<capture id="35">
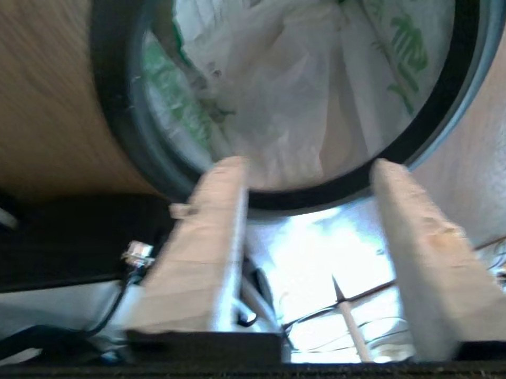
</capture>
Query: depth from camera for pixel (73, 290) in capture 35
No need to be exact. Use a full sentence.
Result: The z-distance from the camera to pixel (73, 290) in capture 35 is 40 centimetres.
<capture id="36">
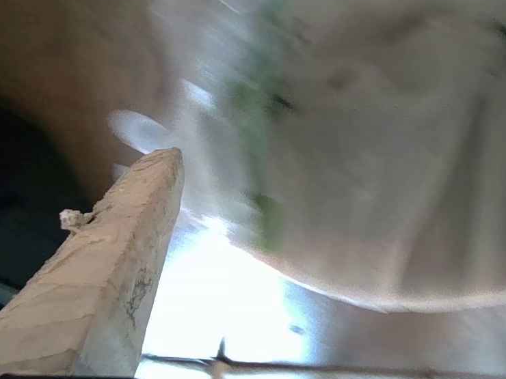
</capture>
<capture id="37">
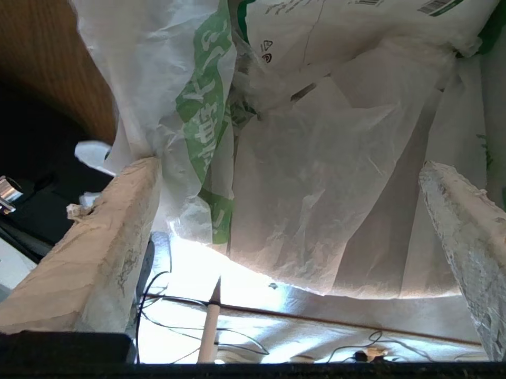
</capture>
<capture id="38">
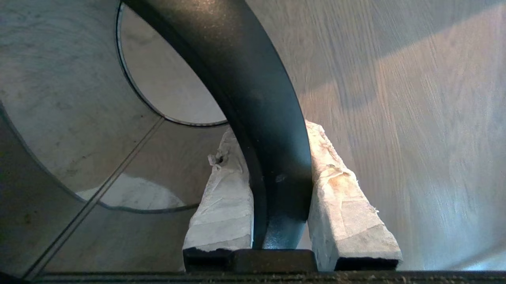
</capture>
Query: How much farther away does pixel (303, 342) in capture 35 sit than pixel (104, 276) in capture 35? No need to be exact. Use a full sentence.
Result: From the camera, pixel (303, 342) in capture 35 is more distant than pixel (104, 276) in capture 35 by 76 centimetres.
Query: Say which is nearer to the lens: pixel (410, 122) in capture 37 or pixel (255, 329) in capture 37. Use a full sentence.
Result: Between pixel (410, 122) in capture 37 and pixel (255, 329) in capture 37, the lens is nearest to pixel (410, 122) in capture 37.
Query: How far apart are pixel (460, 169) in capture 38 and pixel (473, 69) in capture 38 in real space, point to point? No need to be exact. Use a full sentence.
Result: The actual distance between pixel (460, 169) in capture 38 and pixel (473, 69) in capture 38 is close to 28 centimetres.
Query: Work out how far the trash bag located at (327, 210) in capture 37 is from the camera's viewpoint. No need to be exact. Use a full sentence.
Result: The estimated depth of the trash bag located at (327, 210) in capture 37 from the camera is 18 centimetres.
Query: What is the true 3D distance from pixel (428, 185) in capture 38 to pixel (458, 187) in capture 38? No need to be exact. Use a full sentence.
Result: Pixel (458, 187) in capture 38 lies at a distance from pixel (428, 185) in capture 38 of about 10 centimetres.
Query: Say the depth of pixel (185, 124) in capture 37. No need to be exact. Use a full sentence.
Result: By my estimate, pixel (185, 124) in capture 37 is 12 centimetres from the camera.
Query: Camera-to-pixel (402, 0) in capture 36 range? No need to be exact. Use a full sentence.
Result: The range from the camera to pixel (402, 0) in capture 36 is 23 centimetres.
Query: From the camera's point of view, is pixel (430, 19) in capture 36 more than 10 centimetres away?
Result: Yes.
